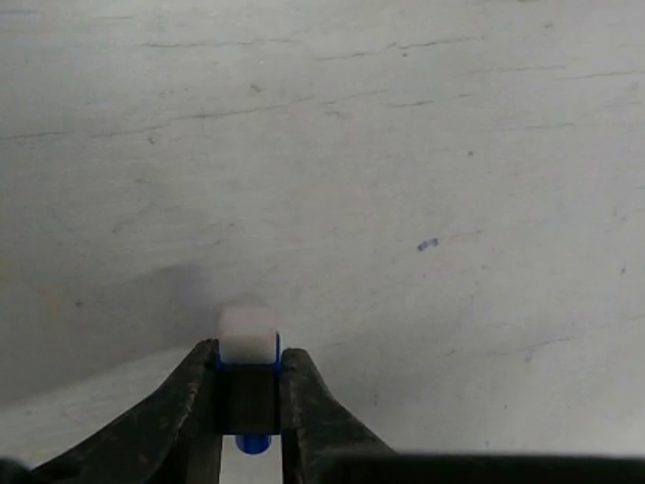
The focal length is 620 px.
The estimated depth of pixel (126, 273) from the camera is 13.9cm.
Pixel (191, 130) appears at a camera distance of 13.3cm.
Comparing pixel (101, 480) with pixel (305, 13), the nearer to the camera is pixel (101, 480).
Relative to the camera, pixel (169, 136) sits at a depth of 13.1cm.
